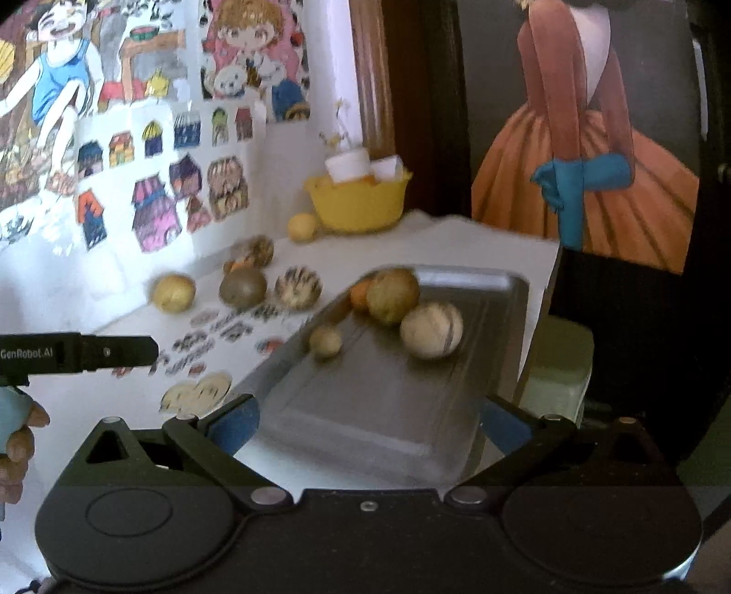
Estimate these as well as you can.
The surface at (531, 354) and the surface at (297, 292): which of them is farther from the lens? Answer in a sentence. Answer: Ranking the surface at (531, 354) and the surface at (297, 292) by depth, the farther comes out as the surface at (297, 292).
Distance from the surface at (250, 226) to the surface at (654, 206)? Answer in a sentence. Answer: The estimated distance from the surface at (250, 226) to the surface at (654, 206) is 34.5 inches.
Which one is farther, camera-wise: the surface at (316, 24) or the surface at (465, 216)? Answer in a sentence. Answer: Out of the surface at (316, 24) and the surface at (465, 216), the one further from the camera is the surface at (465, 216).
